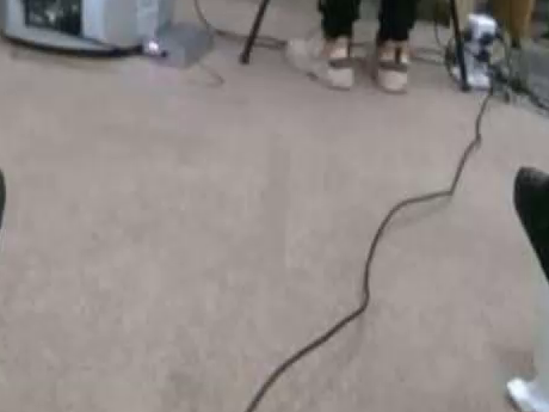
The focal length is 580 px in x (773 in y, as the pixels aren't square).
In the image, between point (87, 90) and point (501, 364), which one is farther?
point (87, 90)

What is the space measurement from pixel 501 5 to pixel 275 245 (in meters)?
2.064

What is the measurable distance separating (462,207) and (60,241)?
0.838 m

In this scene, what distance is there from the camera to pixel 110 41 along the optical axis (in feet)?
5.389

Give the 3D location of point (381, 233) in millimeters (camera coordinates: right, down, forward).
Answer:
(205, 39, 1163)

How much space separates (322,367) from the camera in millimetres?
851

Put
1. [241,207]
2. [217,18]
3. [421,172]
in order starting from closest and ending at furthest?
[241,207] → [421,172] → [217,18]

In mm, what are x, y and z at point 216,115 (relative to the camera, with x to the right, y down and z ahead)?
(-146, -171, 1456)

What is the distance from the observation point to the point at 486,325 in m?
0.994

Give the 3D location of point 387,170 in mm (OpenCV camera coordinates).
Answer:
(256, -63, 1378)

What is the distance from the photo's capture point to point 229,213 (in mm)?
1121

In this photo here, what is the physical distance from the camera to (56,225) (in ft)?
3.251

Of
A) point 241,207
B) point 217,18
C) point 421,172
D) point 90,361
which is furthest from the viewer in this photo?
point 217,18

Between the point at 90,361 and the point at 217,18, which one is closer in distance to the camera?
the point at 90,361

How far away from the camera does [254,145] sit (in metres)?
1.361

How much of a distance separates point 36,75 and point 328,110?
0.787 metres

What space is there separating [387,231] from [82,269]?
589 millimetres

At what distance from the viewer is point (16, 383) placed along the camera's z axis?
70.8cm

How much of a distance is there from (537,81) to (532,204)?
2.146 meters

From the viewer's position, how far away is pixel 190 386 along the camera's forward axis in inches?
30.50

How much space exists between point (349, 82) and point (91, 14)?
30.42 inches

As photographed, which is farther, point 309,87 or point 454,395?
point 309,87

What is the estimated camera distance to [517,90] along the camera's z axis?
1994mm
